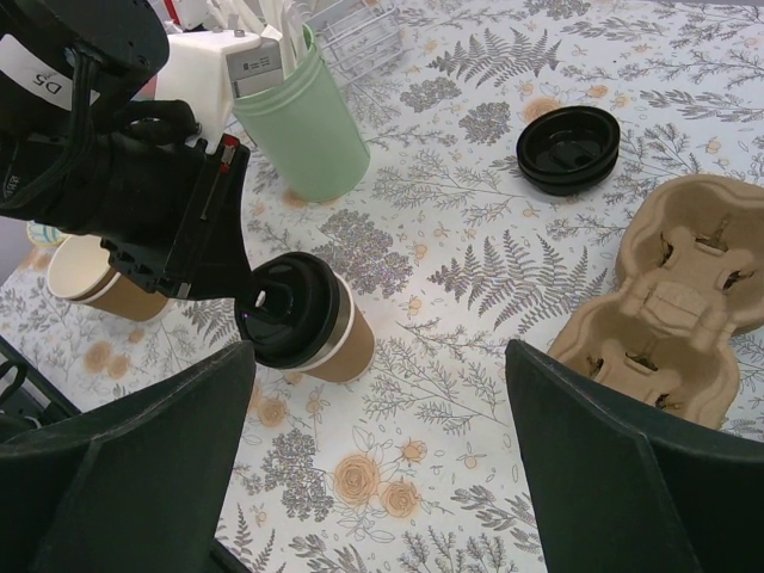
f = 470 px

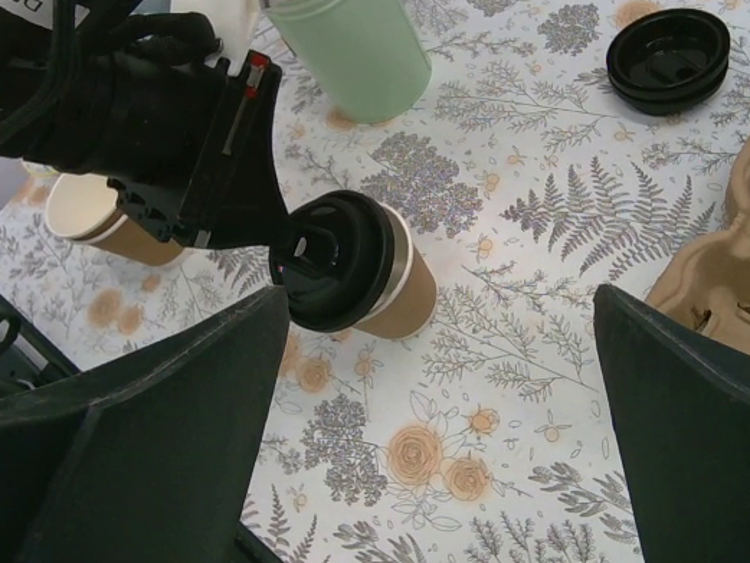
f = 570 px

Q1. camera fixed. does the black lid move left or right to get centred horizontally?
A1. left

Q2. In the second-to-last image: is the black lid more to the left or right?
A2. right

